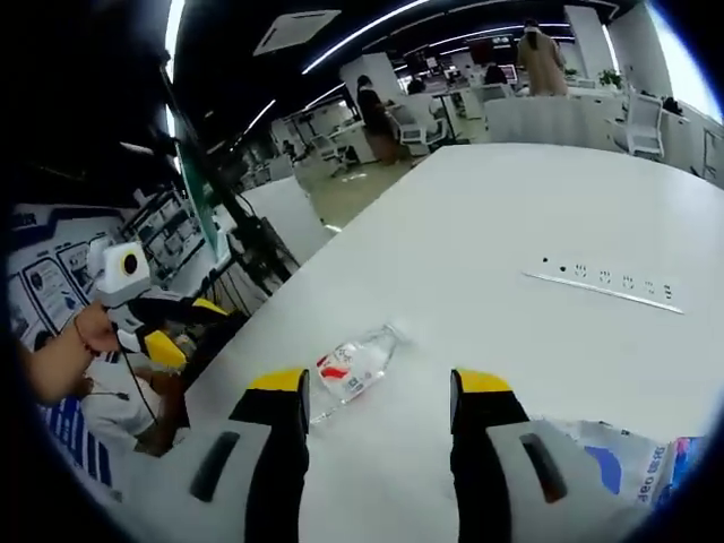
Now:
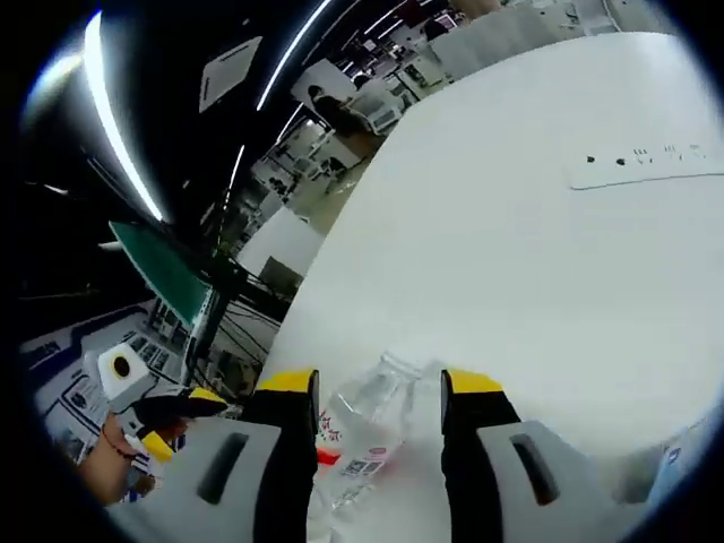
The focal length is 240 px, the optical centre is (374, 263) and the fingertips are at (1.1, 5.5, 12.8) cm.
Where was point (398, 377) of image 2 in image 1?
[394, 336]
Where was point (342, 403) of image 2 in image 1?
[356, 342]
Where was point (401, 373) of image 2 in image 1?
[394, 337]
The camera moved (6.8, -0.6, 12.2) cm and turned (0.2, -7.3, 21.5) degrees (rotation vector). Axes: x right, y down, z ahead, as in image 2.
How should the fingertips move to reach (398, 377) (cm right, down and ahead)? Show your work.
Match in image 1: (394, 336)
Lens distortion: too large to triangulate
Estimated depth ≈ 13.9 cm
Right of the camera ≈ 1.5 cm
Down from the camera ≈ 7.3 cm
From the fingertips = (right, down, depth) − fingertips = (1.5, 7.3, 13.9) − (1.1, 5.5, 12.8) = (0.4, 1.8, 1.1) cm
Between the fingers? maybe
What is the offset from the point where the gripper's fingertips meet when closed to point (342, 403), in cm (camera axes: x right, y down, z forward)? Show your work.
Match in image 1: (356, 342)
Lens distortion: noticeable, but triangulation still works here
With the camera's turn undone = (356, 342) rotated by (-0.2, 7.3, -21.5) degrees = (417, 339)
Parallax in x = 417 − 342 = 75 px
Pixels from centre = 417 − 374 = 43 px
Depth = (focal length × move right − pixels from centre × move ahead) ÷ parallax = (240 × 6.8 − 43 × 12.2) ÷ 75 = (1632 − 524.6) ÷ 75 = 1107.4 ÷ 75 = 14.8 cm
Right of the camera ≈ -2.3 cm
Down from the camera ≈ 10.0 cm
From the fingertips = (right, down, depth) − fingertips = (-2.3, 10.0, 14.8) − (1.1, 5.5, 12.8) = (-3.4, 4.5, 2.0) cm
Between the fingers? no
